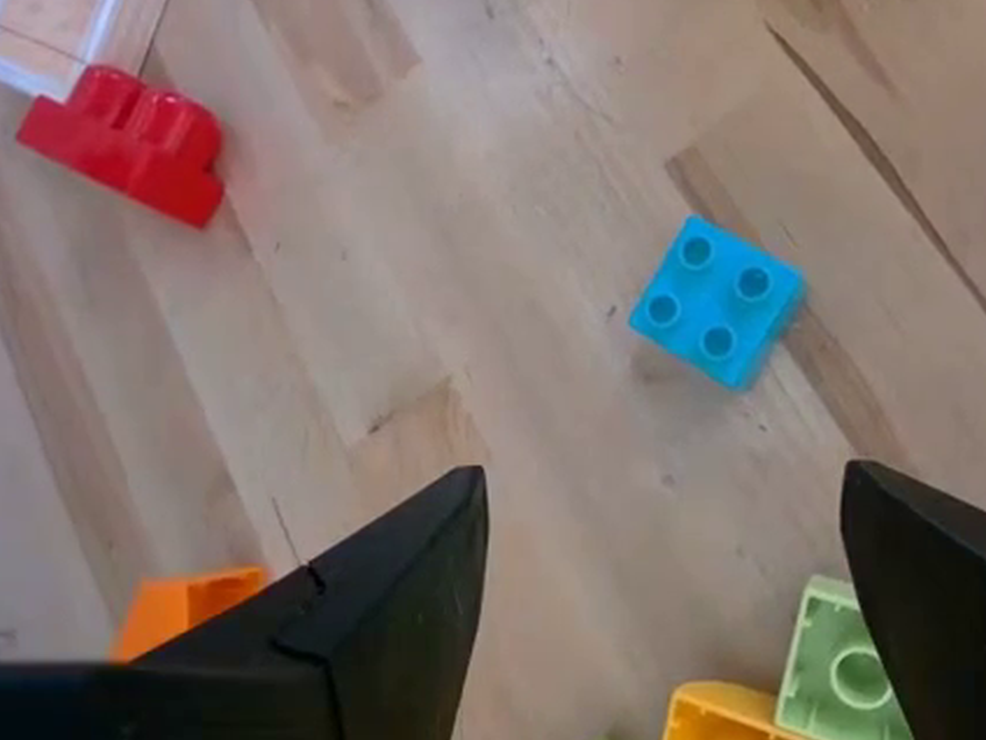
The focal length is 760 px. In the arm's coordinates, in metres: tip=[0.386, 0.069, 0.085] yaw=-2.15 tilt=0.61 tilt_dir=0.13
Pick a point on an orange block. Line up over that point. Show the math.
Orange block: at (175, 603)
Spot straight below the gripper: (796, 482)
Gap right in the image ≈ -0.174 m
Gap up in the image ≈ -0.039 m
Image right, in the arm's axes = (cos(yaw), sin(yaw)) = (cos(-2.15), sin(-2.15)) = (-0.547, -0.837)
Image up, in the arm's axes = (-sin(yaw), cos(yaw)) = (0.837, -0.547)
Move = gap right × image right + gap up × image up = -0.174 × (-0.547, -0.837) + (-0.039) × (0.837, -0.547) = (0.063, 0.167) m
Target = tip + move = (0.386, 0.069) + (0.063, 0.167) = (0.449, 0.236) m
Distance to move = √(0.063² + 0.167²) = 0.178 m
Lined up before moving (within 0.02 m)? 0.178 ≥ 0.02, so no
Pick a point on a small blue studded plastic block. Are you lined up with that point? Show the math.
Small blue studded plastic block: at (722, 296)
Spot straight below the gripper: (796, 482)
Gap right in the image ≈ -0.014 m
Gap up in the image ≈ 0.045 m
Image right, in the arm's axes = (cos(yaw), sin(yaw)) = (cos(-2.15), sin(-2.15)) = (-0.547, -0.837)
Image up, in the arm's axes = (-sin(yaw), cos(yaw)) = (0.837, -0.547)
Move = gap right × image right + gap up × image up = -0.014 × (-0.547, -0.837) + 0.045 × (0.837, -0.547) = (0.045, -0.013) m
Target = tip + move = (0.386, 0.069) + (0.045, -0.013) = (0.431, 0.056) m
Distance to move = √(0.045² + (-0.013)²) = 0.047 m
Lined up (within 0.02 m)? 0.047 ≥ 0.02, so no
